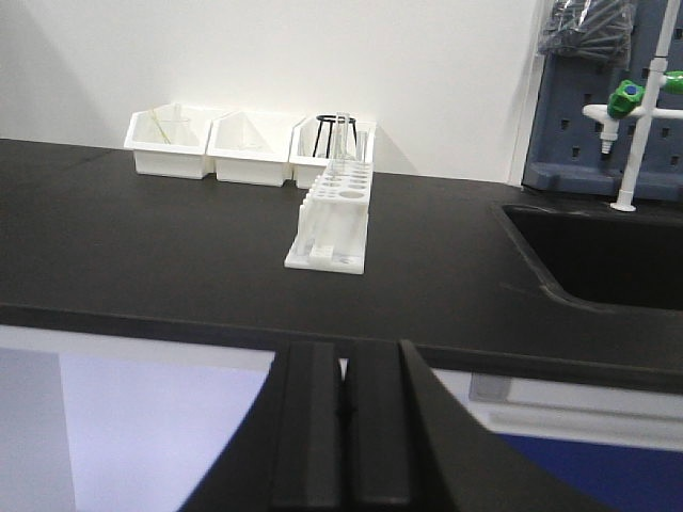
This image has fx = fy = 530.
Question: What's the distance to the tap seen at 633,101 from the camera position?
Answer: Close to 0.791 m.

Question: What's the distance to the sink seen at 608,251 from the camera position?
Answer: Close to 0.996 m.

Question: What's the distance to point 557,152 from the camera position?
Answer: Close to 1.141 m.

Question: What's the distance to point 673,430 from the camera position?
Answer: Close to 0.535 m.

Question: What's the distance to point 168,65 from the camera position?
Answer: Close to 1.175 m.

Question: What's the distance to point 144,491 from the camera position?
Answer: Close to 1.052 m.

